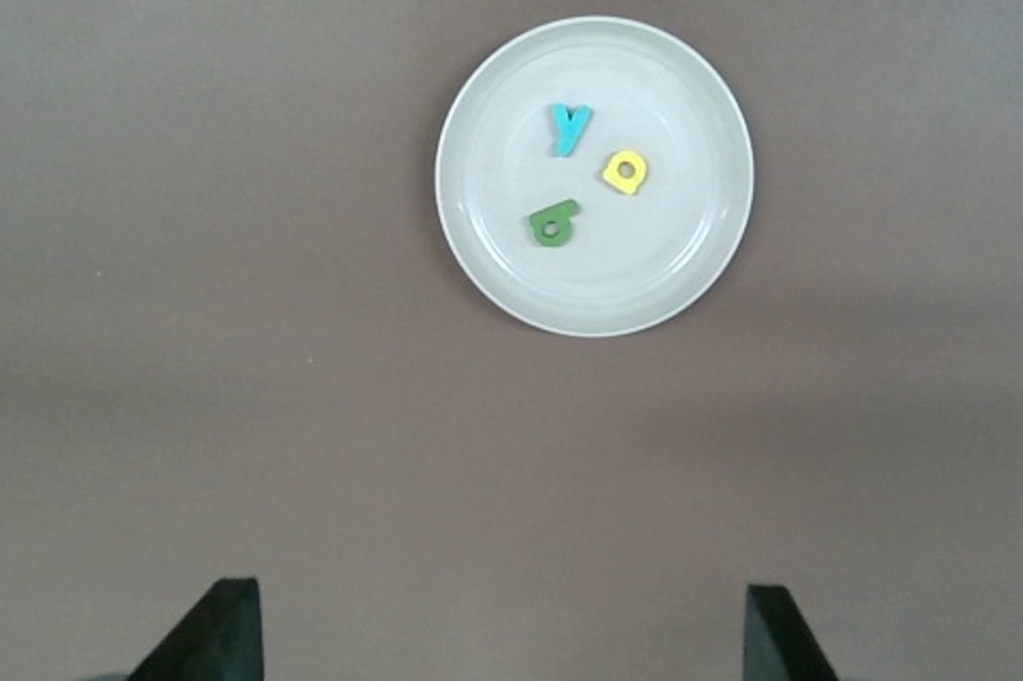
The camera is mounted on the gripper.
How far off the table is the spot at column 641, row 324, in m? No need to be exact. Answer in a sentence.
Measured up from the table, the spot at column 641, row 324 is at 0.02 m.

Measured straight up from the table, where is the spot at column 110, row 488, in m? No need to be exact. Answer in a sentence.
Measured up from the table, the spot at column 110, row 488 is at 0.00 m.

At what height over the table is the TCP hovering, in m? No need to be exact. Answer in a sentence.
The fingertips are 0.39 m off the table.

